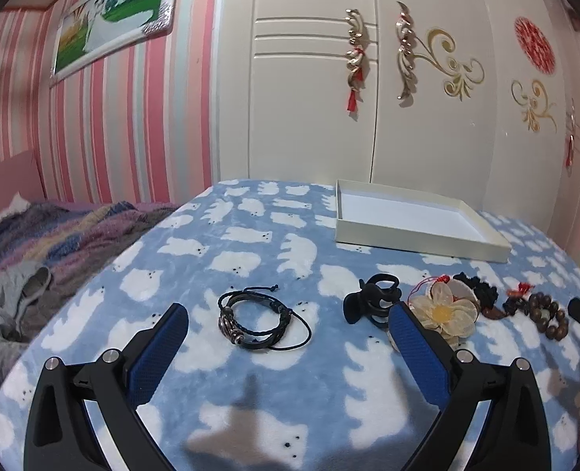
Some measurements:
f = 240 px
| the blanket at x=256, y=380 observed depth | 151 millimetres |
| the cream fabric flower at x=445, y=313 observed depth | 171 millimetres |
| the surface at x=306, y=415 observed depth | 128 millimetres |
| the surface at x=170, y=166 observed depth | 1229 millimetres |
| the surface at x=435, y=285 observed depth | 203 millimetres |
